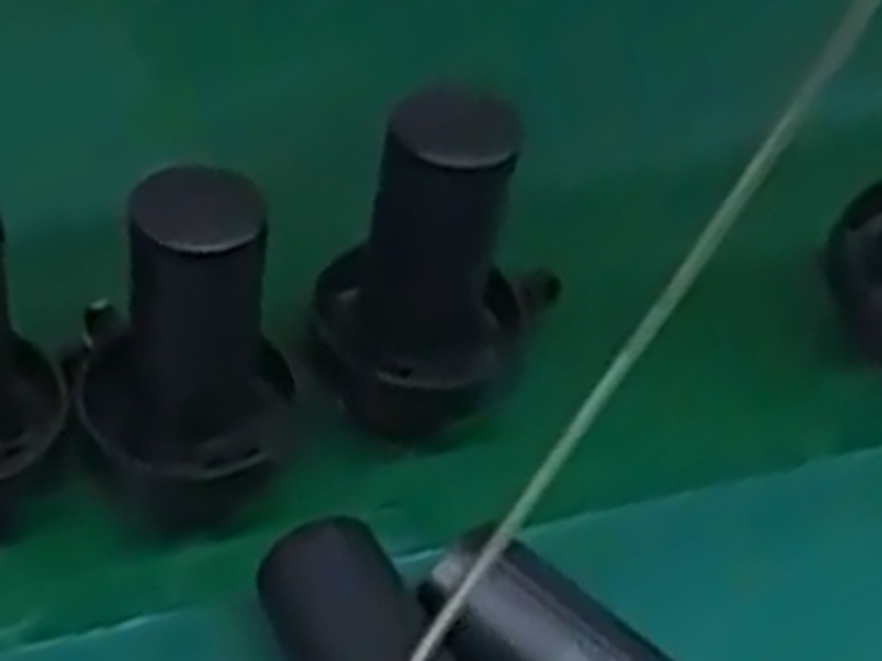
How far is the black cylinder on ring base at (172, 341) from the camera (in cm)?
68.3
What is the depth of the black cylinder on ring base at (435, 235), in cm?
72.2
